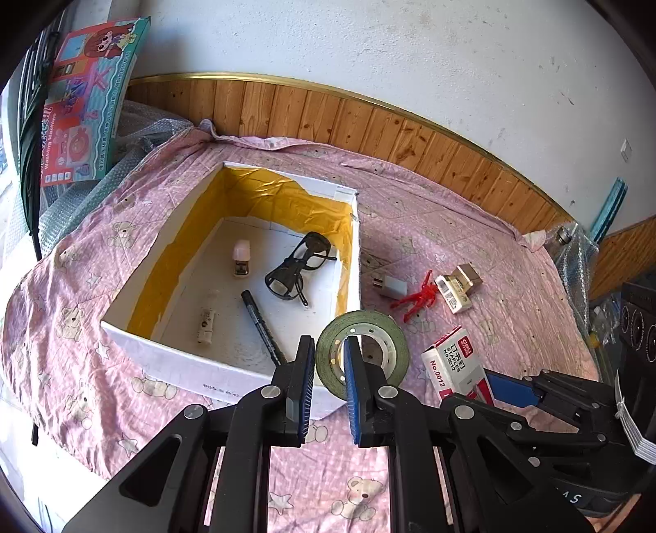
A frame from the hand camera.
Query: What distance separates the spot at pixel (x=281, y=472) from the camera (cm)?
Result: About 20.6 centimetres from the camera.
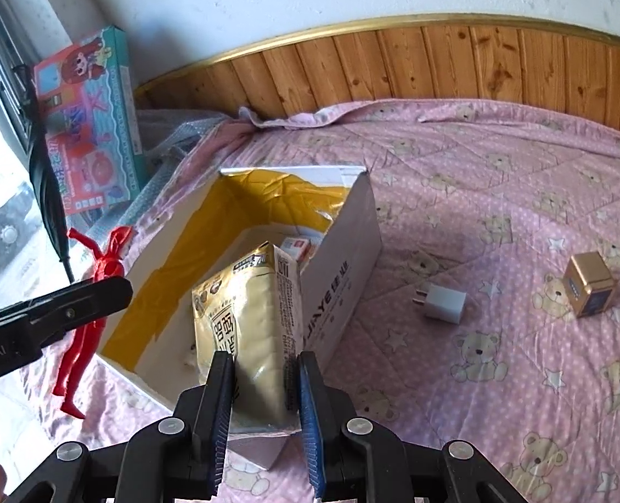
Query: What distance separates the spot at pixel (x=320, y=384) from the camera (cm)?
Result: About 9.9 centimetres from the camera.
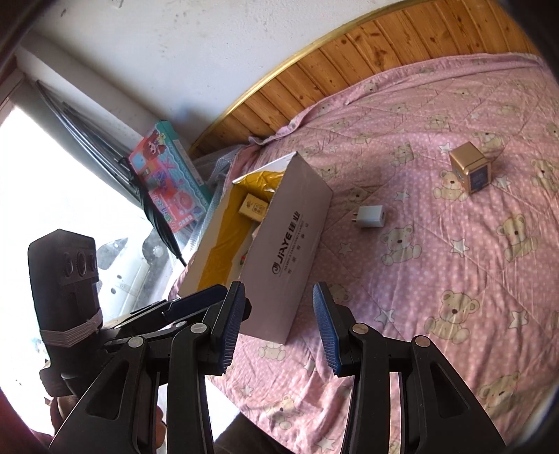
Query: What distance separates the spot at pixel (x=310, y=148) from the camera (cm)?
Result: About 56.4 centimetres from the camera.
